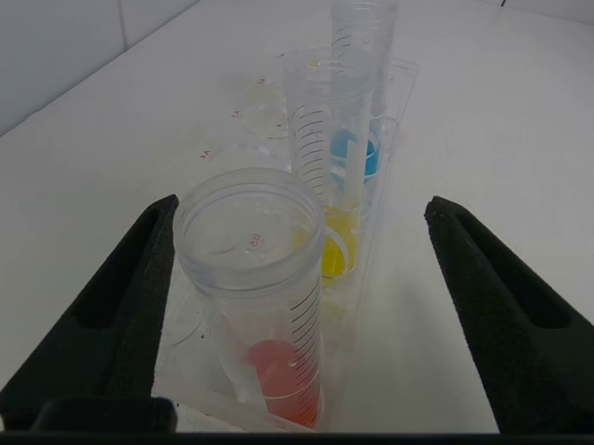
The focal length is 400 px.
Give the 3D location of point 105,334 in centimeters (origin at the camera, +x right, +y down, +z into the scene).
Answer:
(-3.5, 2.1, 7.1)

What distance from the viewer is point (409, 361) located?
200mm

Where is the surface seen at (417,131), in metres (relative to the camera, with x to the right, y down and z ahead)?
(0.101, -0.077, 0.344)

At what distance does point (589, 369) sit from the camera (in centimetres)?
7.1

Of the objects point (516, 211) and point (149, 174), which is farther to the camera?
point (516, 211)

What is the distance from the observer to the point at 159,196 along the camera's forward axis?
24.8 cm

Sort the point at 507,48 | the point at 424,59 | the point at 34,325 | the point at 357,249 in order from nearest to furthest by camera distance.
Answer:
the point at 34,325 < the point at 357,249 < the point at 424,59 < the point at 507,48

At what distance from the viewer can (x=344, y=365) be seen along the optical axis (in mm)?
194

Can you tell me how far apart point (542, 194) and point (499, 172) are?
0.033 meters

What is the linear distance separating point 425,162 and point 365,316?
15.3 cm

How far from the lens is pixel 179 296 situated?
20.0 centimetres

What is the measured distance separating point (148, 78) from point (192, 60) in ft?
0.172

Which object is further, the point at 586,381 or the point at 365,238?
the point at 365,238

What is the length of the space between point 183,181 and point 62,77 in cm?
15.0

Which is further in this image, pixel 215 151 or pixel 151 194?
pixel 215 151

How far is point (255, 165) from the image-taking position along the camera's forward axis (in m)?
0.282

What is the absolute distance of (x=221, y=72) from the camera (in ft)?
1.199

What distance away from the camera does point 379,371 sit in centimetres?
19.4

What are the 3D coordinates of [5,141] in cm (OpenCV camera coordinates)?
(-20.1, -5.6, 26.0)

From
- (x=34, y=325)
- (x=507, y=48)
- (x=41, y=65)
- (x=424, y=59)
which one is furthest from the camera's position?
(x=507, y=48)

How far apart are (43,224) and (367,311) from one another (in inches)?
7.45

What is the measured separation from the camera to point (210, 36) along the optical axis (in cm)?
41.5

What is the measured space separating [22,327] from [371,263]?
0.605ft
